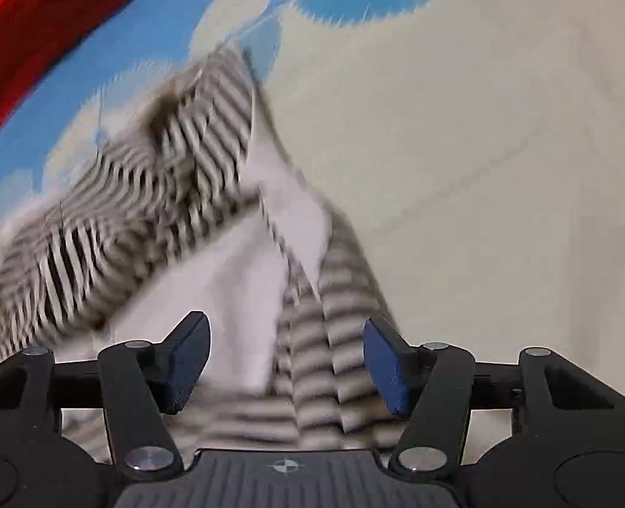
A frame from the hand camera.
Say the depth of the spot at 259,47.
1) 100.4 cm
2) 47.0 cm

2)

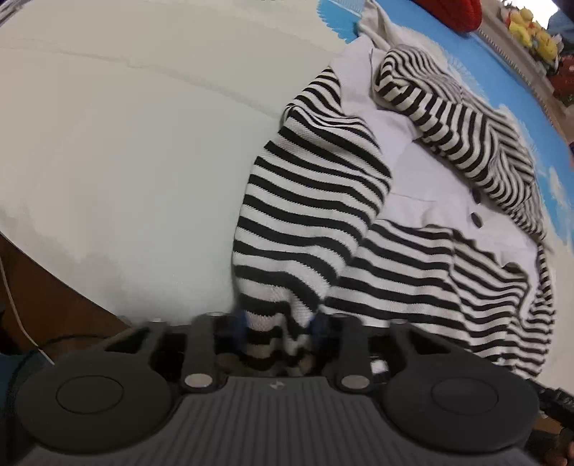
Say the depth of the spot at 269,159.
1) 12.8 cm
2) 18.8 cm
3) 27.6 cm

2)

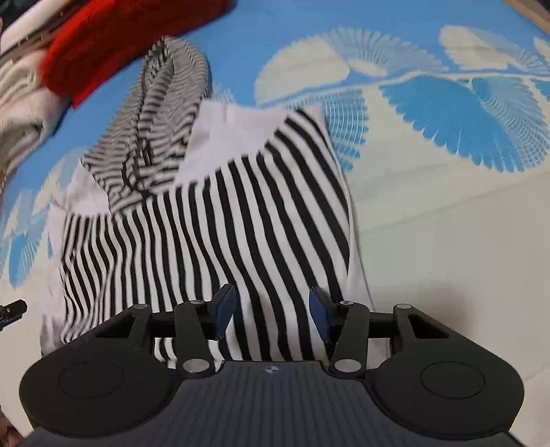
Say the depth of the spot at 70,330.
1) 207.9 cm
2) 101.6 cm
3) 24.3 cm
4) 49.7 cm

3)

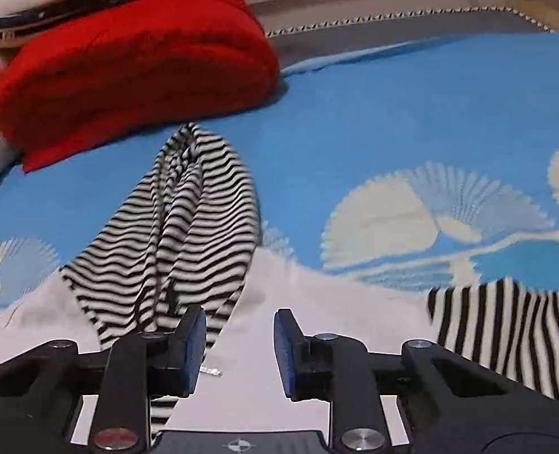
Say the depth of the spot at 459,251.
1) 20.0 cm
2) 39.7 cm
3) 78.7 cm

2)

